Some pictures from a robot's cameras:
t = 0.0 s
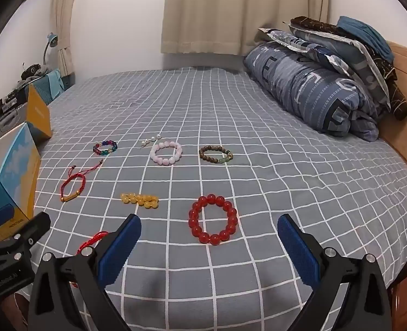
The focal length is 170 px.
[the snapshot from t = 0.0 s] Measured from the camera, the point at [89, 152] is 13.2 in away.
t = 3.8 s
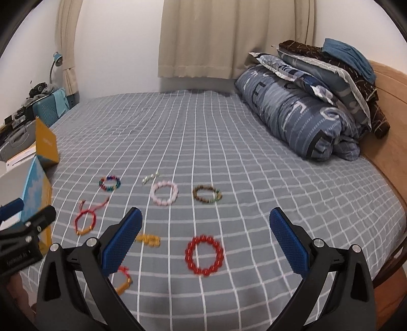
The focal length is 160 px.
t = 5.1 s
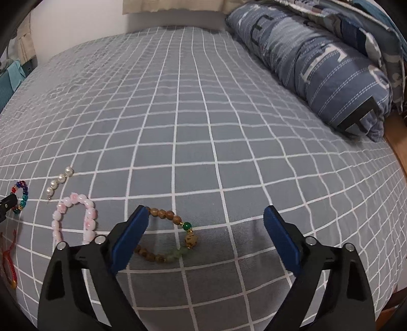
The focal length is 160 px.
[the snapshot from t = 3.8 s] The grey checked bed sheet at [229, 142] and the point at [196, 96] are 24.0 in apart.
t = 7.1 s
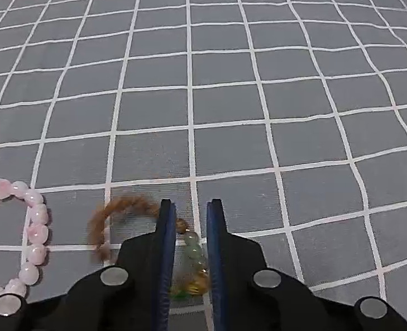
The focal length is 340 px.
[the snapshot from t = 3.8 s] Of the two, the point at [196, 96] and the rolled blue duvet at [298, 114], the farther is the point at [196, 96].
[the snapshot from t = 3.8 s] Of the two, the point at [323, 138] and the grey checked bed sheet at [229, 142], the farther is the grey checked bed sheet at [229, 142].
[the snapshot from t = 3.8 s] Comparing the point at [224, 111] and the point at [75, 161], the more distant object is the point at [224, 111].
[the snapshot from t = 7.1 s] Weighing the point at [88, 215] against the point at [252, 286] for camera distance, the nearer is the point at [252, 286].
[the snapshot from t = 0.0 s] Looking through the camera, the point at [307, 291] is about 4.8 in away.
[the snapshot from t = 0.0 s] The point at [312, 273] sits 2.1 in from the camera.
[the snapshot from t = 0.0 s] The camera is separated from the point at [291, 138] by 15.6 in.
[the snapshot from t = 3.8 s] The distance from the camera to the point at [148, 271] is 8.0 in.
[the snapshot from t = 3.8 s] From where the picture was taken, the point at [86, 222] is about 9.8 in away.
